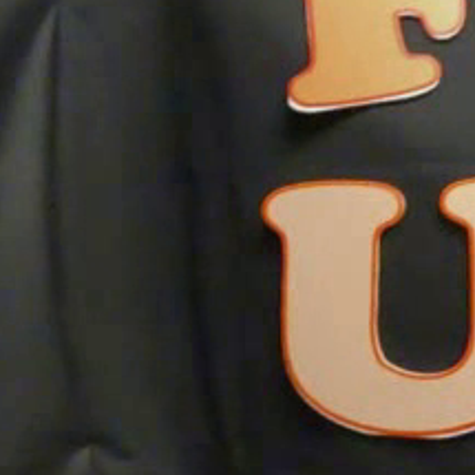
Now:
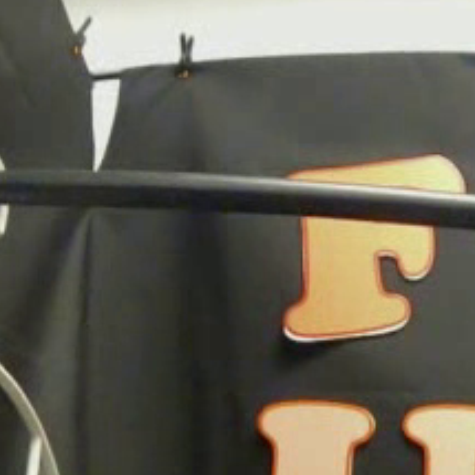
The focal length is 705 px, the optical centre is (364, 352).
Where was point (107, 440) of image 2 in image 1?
[85, 255]
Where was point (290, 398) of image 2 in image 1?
[300, 180]
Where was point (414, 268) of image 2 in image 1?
[442, 27]
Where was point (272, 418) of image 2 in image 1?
[279, 205]
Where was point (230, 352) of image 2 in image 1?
[227, 138]
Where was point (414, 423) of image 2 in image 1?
[453, 200]
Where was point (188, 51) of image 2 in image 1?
out of view
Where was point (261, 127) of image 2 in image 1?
out of view
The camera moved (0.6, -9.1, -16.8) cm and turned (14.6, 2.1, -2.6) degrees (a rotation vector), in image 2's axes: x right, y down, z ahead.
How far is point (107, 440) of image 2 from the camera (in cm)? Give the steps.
Match in image 1: (85, 255)
Lens distortion: too large to triangulate
Estimated depth ≈ 98.2 cm
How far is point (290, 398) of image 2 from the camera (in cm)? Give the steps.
Match in image 1: (300, 180)
Lens distortion: too large to triangulate
Estimated depth ≈ 99.1 cm
